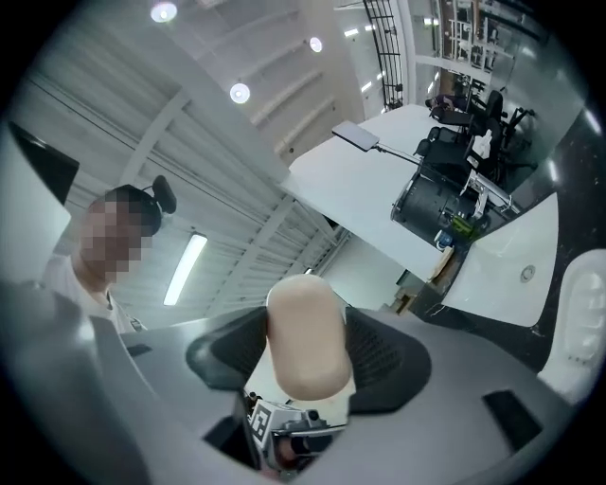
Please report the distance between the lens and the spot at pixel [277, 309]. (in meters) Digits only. 0.10
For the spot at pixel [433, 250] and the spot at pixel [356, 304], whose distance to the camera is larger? spot at pixel [356, 304]
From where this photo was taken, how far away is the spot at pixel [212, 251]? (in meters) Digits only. 2.05
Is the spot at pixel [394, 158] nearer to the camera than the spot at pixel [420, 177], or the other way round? spot at pixel [420, 177]
